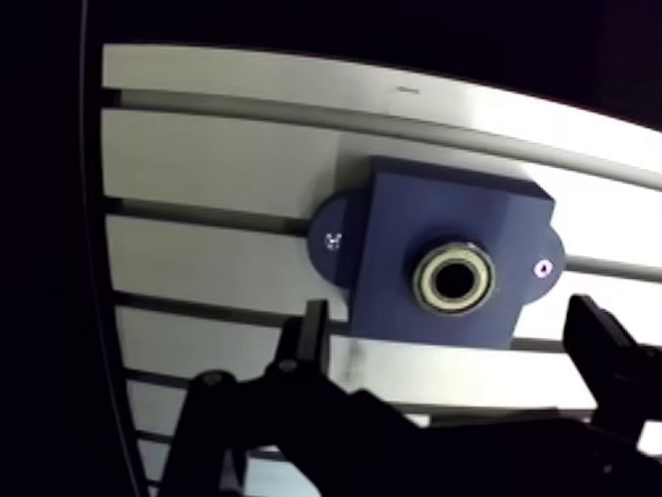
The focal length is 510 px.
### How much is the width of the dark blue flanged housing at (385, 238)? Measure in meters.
0.077 meters

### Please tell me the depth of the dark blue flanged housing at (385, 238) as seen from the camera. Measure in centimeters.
19.8 centimeters

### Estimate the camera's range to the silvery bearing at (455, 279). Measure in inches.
8.0 inches

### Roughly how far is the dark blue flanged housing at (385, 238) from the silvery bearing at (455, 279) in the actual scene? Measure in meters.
0.034 meters

